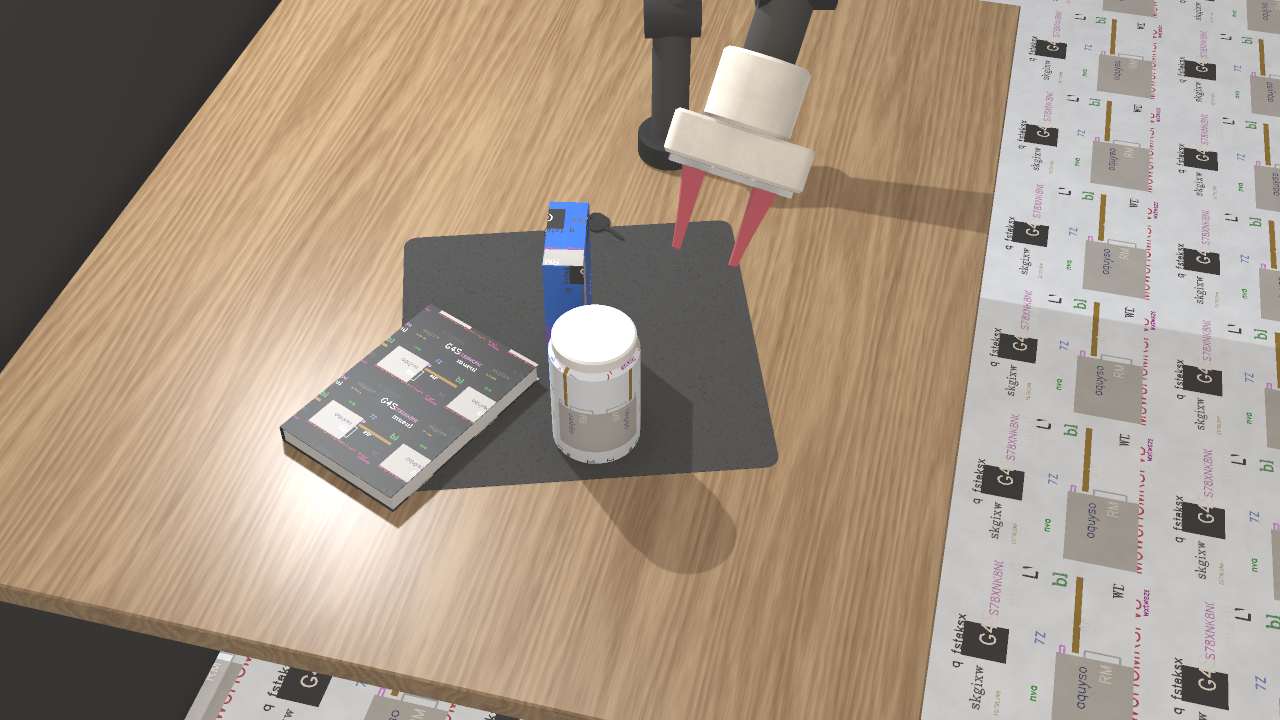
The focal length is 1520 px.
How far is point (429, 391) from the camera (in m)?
1.53
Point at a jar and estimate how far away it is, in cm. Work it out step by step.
Location: (595, 383)
Endpoints: (594, 305), (594, 463)
Size in the image = 463 - 305 = 158 px
Physical size ≈ 15.7 cm
Distance = focal length · physical size / size in the image = 1520 · 15.7 / 158 = 151.0 cm
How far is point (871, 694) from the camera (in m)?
1.31
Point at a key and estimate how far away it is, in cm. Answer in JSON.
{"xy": [602, 224], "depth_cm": 173.9}
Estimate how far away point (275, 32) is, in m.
2.01
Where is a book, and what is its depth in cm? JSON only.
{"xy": [410, 406], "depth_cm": 151.7}
